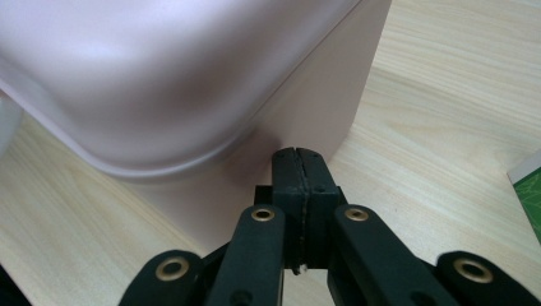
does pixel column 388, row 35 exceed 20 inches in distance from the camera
No.

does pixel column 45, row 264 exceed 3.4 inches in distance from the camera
Yes.

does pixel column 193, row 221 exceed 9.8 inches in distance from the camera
No.

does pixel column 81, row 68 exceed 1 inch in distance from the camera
Yes.

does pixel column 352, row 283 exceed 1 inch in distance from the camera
Yes.

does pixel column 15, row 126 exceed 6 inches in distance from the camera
Yes.

